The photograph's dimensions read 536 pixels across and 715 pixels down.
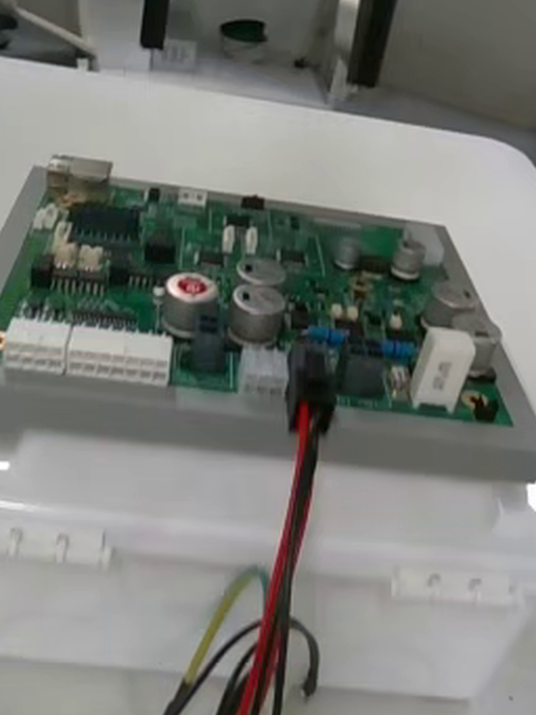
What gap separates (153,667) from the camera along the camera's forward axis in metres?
0.327

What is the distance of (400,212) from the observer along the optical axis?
2.546ft

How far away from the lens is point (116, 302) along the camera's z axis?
0.955 feet

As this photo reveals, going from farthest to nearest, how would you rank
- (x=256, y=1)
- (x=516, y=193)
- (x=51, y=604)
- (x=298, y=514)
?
(x=256, y=1) > (x=516, y=193) > (x=51, y=604) > (x=298, y=514)

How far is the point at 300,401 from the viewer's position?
250 millimetres

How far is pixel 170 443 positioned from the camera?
255 mm

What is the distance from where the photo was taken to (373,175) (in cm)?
85.2

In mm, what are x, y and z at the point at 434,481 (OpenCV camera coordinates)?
(55, 41, 271)

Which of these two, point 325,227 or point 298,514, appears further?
point 325,227

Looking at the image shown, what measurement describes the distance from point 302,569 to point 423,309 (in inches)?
4.14

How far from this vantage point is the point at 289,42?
8.876 feet

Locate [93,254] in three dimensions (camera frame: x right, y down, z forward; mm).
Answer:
(-66, -39, 312)

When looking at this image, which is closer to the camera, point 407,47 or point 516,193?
point 516,193

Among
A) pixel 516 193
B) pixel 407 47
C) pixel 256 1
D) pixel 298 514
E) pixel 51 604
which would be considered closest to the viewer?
pixel 298 514

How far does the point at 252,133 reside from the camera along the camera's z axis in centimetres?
88.7

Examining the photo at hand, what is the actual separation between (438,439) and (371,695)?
14.8 cm

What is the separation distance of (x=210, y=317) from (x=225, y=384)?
0.087 ft

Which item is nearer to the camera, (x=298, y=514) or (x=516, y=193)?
(x=298, y=514)

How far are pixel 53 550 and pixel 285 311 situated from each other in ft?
0.380

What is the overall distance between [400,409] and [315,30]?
266.2 cm

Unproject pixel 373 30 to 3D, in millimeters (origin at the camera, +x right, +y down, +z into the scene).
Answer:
(48, -148, 379)

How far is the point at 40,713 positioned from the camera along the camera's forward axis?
30.8 cm
